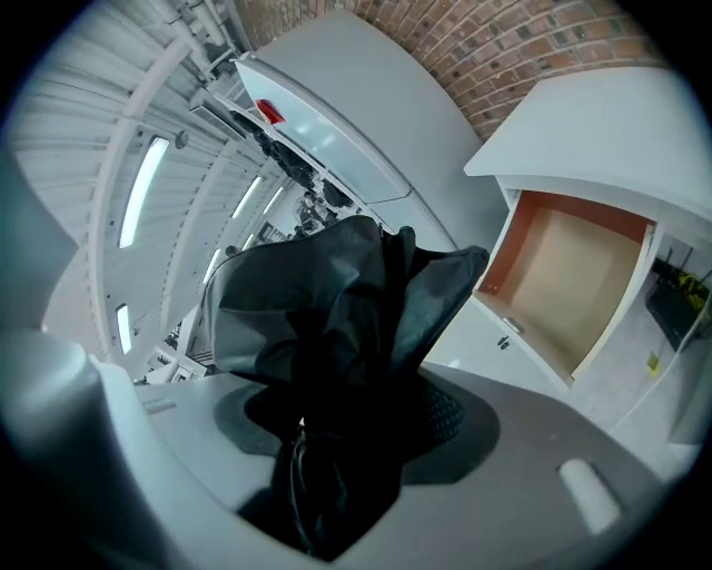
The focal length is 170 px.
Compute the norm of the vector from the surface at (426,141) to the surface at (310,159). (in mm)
About 706mm
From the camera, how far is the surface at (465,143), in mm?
About 548mm
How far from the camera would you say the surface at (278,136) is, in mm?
About 800mm
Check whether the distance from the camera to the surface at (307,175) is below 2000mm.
Yes
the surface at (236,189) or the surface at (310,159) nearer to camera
The surface at (310,159)
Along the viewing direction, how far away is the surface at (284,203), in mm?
About 5158mm
